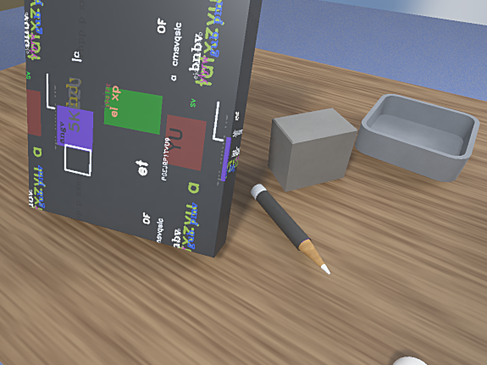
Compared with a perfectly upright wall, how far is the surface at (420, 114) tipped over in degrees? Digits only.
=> 0
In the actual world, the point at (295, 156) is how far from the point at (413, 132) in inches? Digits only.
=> 7.4
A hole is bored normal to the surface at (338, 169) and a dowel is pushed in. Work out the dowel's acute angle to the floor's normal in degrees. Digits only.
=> 90
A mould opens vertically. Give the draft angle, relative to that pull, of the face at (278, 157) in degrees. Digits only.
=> 0
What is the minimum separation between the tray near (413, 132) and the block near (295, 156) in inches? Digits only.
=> 1.6
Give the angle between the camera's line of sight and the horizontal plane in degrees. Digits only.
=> 42
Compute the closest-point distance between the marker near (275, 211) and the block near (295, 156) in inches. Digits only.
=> 0.7
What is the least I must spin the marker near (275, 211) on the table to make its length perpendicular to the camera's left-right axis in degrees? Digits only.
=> 31
